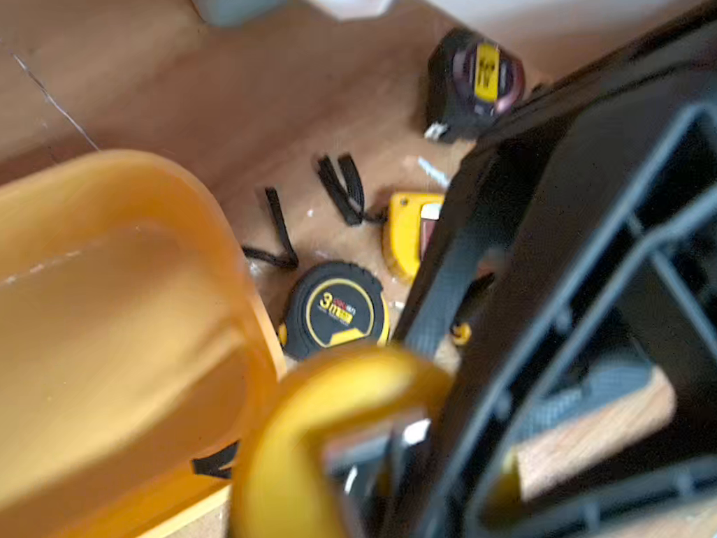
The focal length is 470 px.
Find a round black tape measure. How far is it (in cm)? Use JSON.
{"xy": [336, 303], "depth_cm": 26.6}
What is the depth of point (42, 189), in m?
0.229
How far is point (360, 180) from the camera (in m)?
0.312
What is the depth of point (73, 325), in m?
0.278
